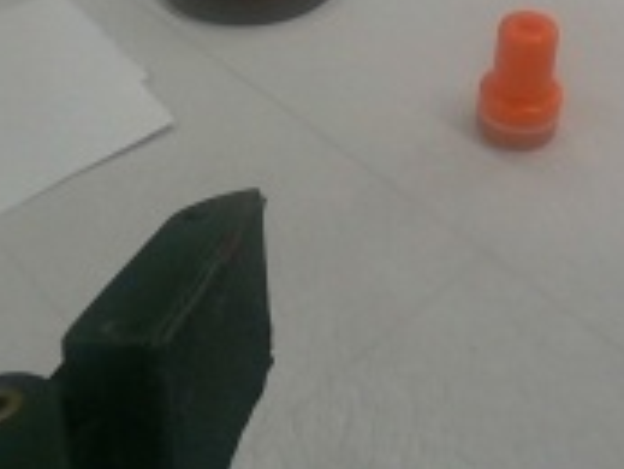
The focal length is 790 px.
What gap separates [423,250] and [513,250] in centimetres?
2.5

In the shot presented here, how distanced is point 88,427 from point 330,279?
0.461 feet

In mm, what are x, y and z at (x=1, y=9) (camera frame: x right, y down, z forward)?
(-114, -85, 311)

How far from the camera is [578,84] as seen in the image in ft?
0.851

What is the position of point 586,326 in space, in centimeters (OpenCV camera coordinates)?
(7.0, 2.4, 19.3)

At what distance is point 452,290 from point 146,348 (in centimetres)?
14.4

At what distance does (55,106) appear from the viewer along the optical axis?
0.880 feet

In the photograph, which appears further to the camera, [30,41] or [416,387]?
[30,41]

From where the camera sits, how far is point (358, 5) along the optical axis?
0.300 metres

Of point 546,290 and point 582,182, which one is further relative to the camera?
point 582,182

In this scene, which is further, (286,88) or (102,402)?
(286,88)

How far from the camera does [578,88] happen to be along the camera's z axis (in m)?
0.257

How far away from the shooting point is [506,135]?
0.236 meters

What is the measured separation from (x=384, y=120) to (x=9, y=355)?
0.414ft

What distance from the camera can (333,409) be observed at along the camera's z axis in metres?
0.185

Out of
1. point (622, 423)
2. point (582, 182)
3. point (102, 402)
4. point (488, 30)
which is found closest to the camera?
point (102, 402)

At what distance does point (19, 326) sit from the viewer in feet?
0.686

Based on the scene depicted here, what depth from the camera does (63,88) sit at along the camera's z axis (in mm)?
275

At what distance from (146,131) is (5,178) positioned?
0.042 meters

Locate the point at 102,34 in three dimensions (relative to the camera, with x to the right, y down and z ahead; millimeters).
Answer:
(-74, -73, 295)

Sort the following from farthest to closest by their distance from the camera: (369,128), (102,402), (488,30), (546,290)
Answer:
(488,30)
(369,128)
(546,290)
(102,402)

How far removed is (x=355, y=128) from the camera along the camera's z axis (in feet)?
0.826

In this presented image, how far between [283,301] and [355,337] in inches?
0.87
